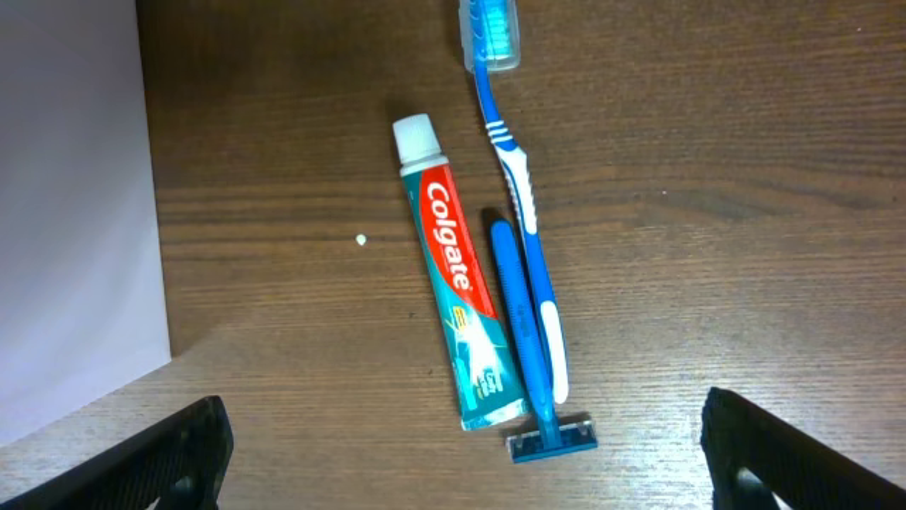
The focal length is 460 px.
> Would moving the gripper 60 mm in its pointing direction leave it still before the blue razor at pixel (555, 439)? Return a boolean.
true
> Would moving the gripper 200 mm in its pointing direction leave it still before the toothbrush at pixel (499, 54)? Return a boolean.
false
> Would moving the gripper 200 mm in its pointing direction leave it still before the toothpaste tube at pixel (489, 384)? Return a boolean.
false
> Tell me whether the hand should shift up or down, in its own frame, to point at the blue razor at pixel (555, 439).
In the end effector's frame, pointing straight at the blue razor at pixel (555, 439) requires the gripper to move down.
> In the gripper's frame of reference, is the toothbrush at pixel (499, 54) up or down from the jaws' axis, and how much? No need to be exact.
The gripper's vertical error to the toothbrush at pixel (499, 54), expressed in its own frame, is 7 cm up.
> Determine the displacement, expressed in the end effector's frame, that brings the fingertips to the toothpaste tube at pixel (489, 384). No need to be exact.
Shift 2 cm to the right, 7 cm down and 9 cm forward.
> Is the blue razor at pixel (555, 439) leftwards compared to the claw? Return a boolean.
false
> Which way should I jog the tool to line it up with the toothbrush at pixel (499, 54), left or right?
For the toothbrush at pixel (499, 54), it's right.
